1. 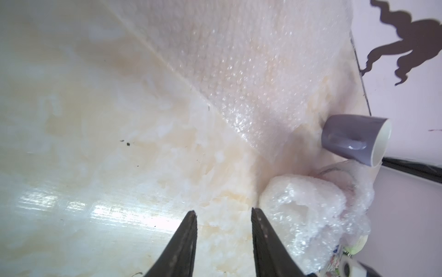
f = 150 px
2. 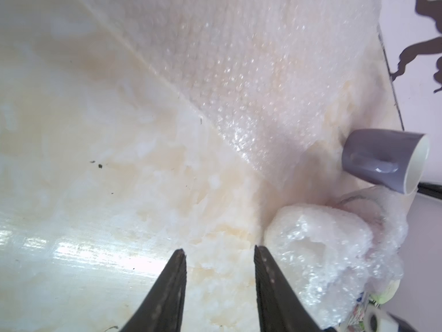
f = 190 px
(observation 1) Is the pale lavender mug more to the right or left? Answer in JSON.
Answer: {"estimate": "right"}
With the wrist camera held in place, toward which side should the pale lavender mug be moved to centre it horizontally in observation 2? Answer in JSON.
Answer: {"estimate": "left"}
